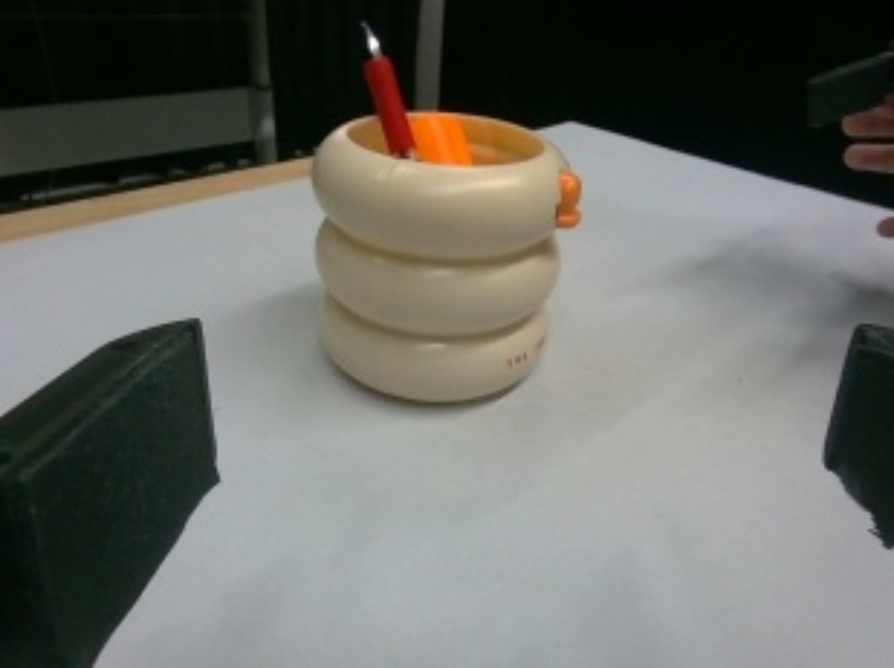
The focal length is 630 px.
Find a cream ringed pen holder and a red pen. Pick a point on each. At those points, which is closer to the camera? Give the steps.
Cream ringed pen holder: pixel (435, 250), depth: about 22.3 cm
Red pen: pixel (377, 67), depth: about 26.0 cm
Depths: 22.3 < 26.0
Closer to the camera: cream ringed pen holder
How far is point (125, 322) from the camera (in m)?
0.297
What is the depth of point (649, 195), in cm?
51.8
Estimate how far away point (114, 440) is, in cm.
6.5
